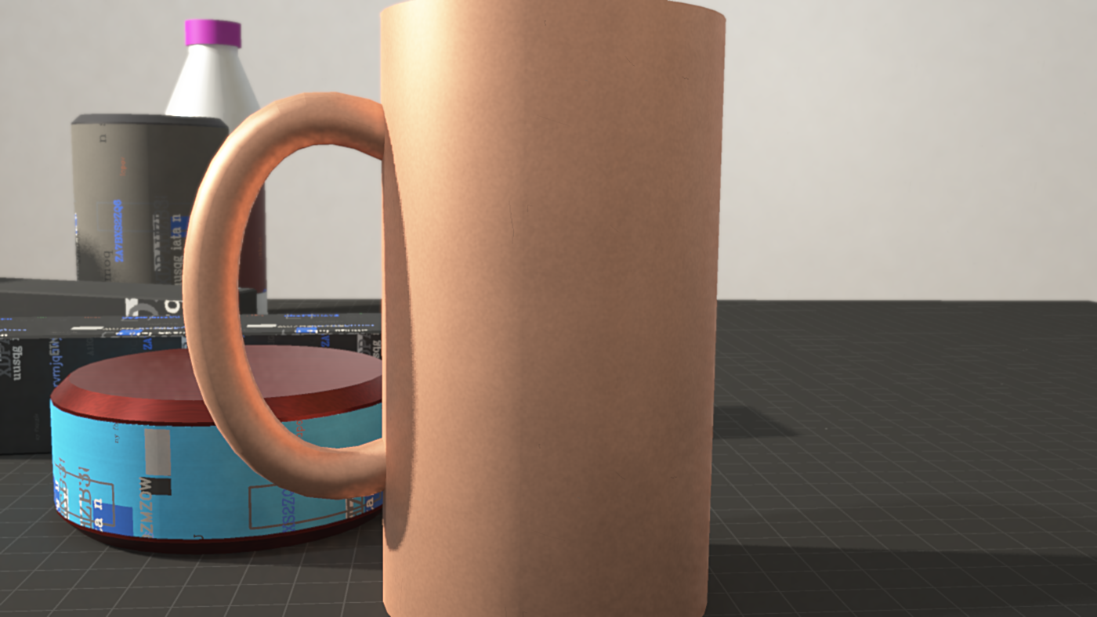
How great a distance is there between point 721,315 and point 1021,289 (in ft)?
6.330

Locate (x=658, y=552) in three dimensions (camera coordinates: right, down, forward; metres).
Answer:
(0.020, 0.044, 0.199)

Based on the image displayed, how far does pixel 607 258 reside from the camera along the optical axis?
187 mm

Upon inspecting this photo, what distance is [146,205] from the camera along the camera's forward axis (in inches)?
20.44

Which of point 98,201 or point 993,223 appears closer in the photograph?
point 98,201

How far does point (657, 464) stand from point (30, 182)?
12.010ft

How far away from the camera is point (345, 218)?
3.014 meters

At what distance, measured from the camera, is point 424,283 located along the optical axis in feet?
0.639

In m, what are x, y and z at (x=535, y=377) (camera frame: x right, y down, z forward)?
(-0.002, 0.012, 0.188)

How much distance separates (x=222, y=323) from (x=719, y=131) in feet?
0.323

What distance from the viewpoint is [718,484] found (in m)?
0.307

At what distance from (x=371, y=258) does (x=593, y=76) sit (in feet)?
9.371

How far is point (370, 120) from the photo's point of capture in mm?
204

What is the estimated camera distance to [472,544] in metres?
0.195

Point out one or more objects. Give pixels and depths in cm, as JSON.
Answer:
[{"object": "can", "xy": [181, 467], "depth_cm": 23.9}]

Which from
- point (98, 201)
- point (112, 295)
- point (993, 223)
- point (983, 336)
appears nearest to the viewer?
point (112, 295)

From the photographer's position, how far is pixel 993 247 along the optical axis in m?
2.388

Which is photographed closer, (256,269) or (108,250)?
(108,250)
